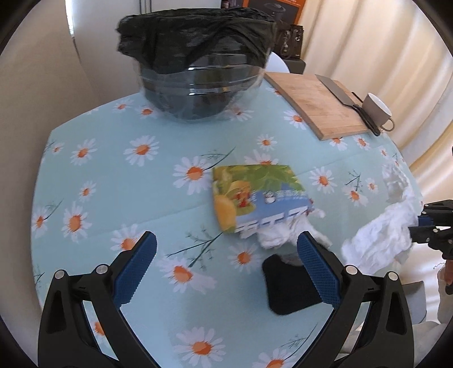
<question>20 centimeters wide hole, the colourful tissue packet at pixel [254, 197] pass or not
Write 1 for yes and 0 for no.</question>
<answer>1</answer>
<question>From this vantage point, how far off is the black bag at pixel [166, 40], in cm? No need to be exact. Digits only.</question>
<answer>14</answer>
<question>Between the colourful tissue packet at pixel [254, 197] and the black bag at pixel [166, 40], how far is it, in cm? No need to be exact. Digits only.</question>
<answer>21</answer>
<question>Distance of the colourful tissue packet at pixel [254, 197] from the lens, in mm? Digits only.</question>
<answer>187</answer>
